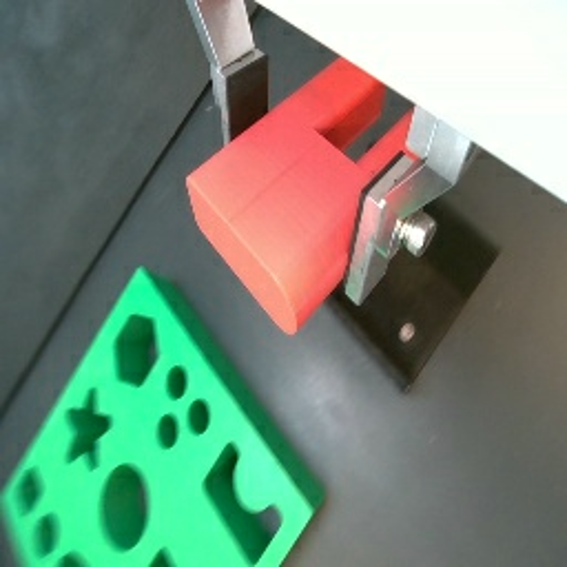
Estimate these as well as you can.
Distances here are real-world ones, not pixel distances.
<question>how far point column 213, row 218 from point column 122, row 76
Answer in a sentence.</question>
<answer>Taking depth into account, point column 213, row 218 and point column 122, row 76 are 31.2 centimetres apart.</answer>
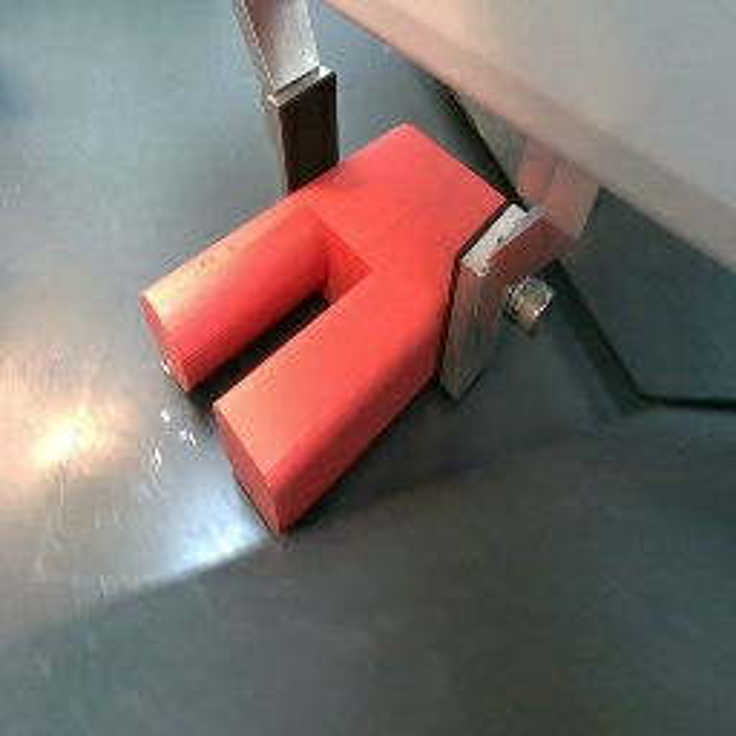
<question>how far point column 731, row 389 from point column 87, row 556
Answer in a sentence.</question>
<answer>Taking depth into account, point column 731, row 389 and point column 87, row 556 are 16.5 centimetres apart.</answer>
